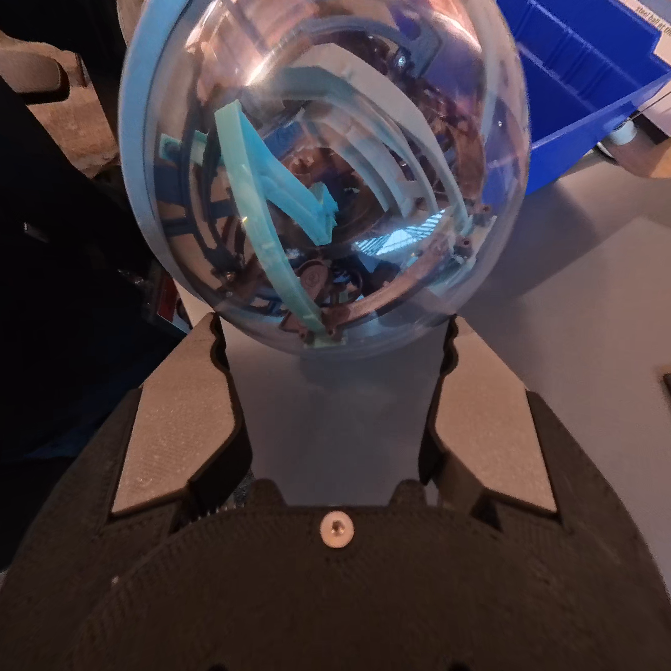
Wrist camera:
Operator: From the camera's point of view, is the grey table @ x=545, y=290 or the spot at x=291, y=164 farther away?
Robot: The grey table @ x=545, y=290
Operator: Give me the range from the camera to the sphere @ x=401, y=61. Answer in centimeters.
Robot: ~8.4 cm
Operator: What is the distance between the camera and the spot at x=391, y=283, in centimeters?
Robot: ~9.9 cm
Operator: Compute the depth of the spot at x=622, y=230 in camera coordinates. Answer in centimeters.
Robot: ~28.5 cm
